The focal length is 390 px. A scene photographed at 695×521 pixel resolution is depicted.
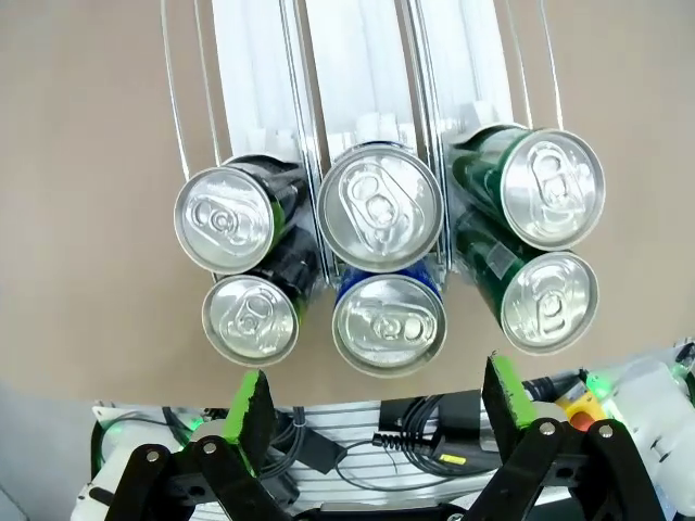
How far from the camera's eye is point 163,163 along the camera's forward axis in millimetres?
298

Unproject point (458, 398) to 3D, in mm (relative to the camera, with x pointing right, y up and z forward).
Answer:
(155, -184, 505)

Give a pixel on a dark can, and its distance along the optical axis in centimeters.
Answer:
(251,319), 19.5 centimeters

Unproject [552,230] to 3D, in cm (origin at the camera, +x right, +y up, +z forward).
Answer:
(8.8, 1.5, 15.3)

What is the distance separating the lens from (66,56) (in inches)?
10.56

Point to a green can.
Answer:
(548,301)

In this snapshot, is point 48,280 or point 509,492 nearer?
point 509,492

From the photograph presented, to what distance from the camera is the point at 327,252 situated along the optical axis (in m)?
0.300

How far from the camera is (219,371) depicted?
0.359m

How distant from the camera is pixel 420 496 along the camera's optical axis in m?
0.588

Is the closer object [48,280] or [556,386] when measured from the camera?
[48,280]

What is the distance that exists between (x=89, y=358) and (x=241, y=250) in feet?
1.075

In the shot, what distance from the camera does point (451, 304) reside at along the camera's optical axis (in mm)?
321

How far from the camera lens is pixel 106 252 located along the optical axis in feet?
1.076

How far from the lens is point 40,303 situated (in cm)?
35.5

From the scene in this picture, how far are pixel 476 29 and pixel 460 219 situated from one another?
0.146m

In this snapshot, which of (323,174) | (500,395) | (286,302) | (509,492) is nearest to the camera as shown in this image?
(509,492)

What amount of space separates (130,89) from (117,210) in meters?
0.109

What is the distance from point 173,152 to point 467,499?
646 mm
